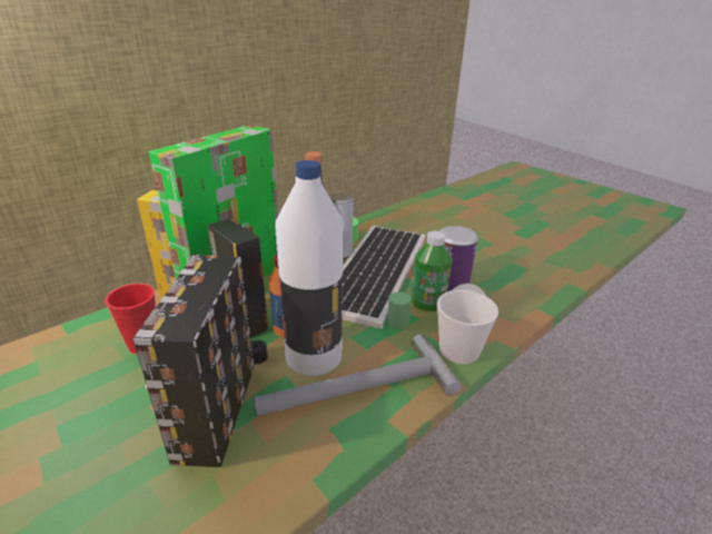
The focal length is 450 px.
Input: At what distance from the camera does the cup at column 460, row 335 appear (cm)? Round it. Say it as you would aloud.
Output: Sixty-seven centimetres
Input: please estimate depth for the box at column 198, row 359
Report lengths in cm. Round it. Say it as you would aloud.
Output: Forty-six centimetres
Input: Where along the depth axis is the bottle at column 310, row 274, counting from the camera (cm)? Round it. Say it as you would aloud.
Output: Fifty-nine centimetres
Input: From the viewpoint of this shot, is the gear at column 259, row 352 under 49 centimetres away?
Output: Nope
Input: Is point column 130, row 296 at a shallower depth than point column 620, row 274?
Output: Yep
Input: between point column 223, row 448 and point column 477, row 330 which is further from camera
Output: Point column 477, row 330
